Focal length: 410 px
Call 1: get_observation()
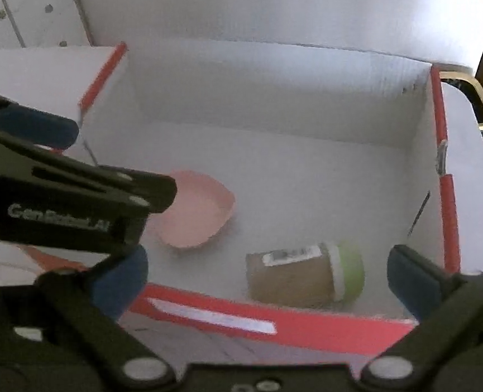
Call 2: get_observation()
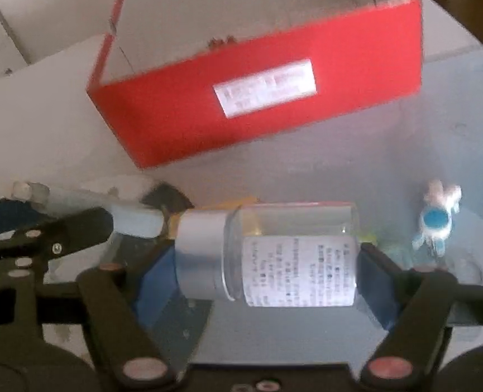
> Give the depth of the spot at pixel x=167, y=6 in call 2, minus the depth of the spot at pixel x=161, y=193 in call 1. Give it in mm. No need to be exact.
281 millimetres.
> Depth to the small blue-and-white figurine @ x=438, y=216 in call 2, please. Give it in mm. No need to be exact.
~264 millimetres.
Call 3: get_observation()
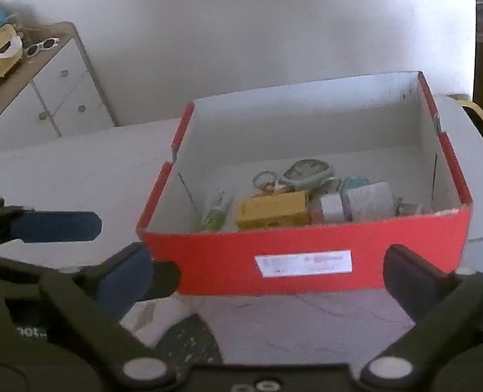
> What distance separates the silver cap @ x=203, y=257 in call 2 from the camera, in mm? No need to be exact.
~132 millimetres.
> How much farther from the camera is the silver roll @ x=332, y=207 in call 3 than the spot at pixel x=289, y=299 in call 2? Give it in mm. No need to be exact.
243 millimetres.
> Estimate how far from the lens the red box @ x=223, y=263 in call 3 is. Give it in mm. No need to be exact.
~366 millimetres.
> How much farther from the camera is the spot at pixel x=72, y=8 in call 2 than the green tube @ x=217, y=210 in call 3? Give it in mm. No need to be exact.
675 millimetres.
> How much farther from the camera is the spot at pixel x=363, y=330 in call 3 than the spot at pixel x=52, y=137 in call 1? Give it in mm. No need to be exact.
127 millimetres.
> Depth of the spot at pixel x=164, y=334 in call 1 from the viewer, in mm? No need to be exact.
~310 millimetres.
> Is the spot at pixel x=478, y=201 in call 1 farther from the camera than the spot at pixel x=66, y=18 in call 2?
Nope.
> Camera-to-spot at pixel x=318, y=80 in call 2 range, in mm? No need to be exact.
~327 millimetres.
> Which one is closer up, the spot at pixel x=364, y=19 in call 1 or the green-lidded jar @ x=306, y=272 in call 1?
The green-lidded jar @ x=306, y=272 in call 1.
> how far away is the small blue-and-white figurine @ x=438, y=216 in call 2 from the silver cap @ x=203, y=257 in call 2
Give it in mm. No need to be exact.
~197 millimetres.
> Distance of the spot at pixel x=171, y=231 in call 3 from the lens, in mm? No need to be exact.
~412 millimetres.
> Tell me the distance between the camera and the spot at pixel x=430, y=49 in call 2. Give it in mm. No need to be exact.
~387 millimetres.
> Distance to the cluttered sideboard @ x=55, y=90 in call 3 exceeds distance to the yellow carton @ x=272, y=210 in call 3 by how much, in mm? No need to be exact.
~727 millimetres.
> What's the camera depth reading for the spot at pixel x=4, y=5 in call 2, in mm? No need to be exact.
~1095 millimetres.
